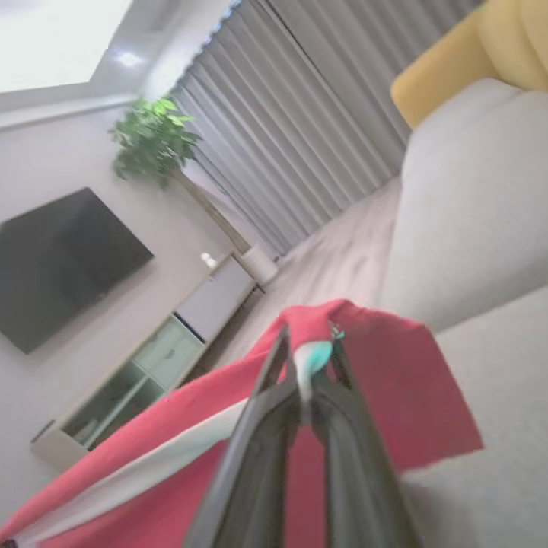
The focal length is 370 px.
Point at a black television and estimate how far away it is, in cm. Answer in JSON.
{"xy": [33, 269], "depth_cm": 230.3}
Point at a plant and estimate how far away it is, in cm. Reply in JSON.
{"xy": [152, 135], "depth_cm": 328.4}
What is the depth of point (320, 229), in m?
4.155
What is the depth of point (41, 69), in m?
2.207
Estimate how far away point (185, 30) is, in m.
3.360
